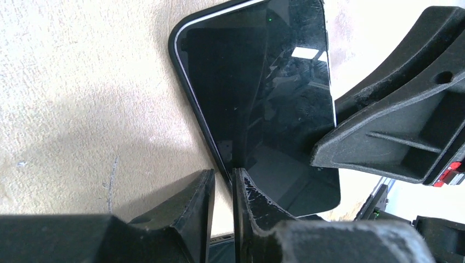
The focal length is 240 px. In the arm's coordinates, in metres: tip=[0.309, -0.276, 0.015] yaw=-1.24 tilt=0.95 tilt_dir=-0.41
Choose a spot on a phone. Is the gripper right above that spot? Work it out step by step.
Phone: pixel (249, 45)
Spot straight below the gripper: (223, 173)
Error right in the picture: about 0.004 m
Error up in the picture: about 0.076 m
Picture right, in the arm's axes = (cos(yaw), sin(yaw)) = (cos(-1.24), sin(-1.24)) = (0.325, -0.946)
Picture up, in the arm's axes = (-sin(yaw), cos(yaw)) = (0.946, 0.325)
Move = error right * picture right + error up * picture up = 0.004 * (0.325, -0.946) + 0.076 * (0.946, 0.325) = (0.073, 0.021) m
Target = tip + move = (0.309, -0.276) + (0.073, 0.021) = (0.382, -0.255) m
Length of the move = sqrt(0.073^2 + 0.021^2) = 0.076 m
Lined up (within 0.02 m)? 0.076 >= 0.02, so no
